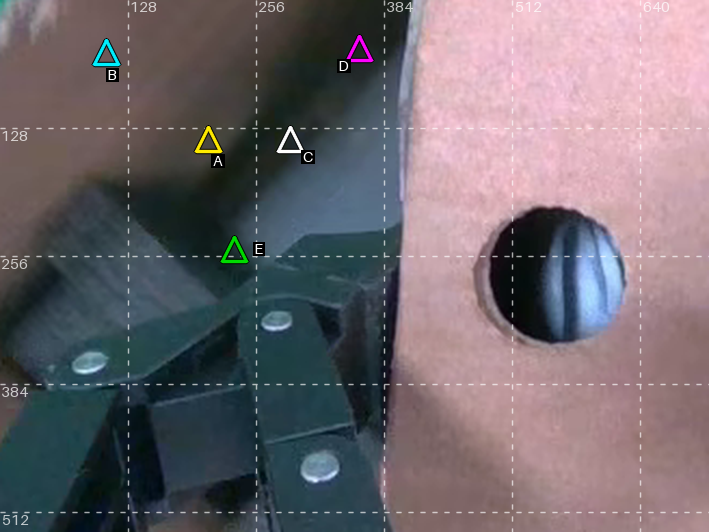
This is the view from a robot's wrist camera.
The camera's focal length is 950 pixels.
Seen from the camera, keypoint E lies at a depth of 54.1 cm.
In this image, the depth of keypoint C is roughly 54.0 cm.
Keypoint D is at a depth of 52.9 cm.
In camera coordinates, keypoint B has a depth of 37.7 cm.
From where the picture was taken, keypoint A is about 52.3 cm away.
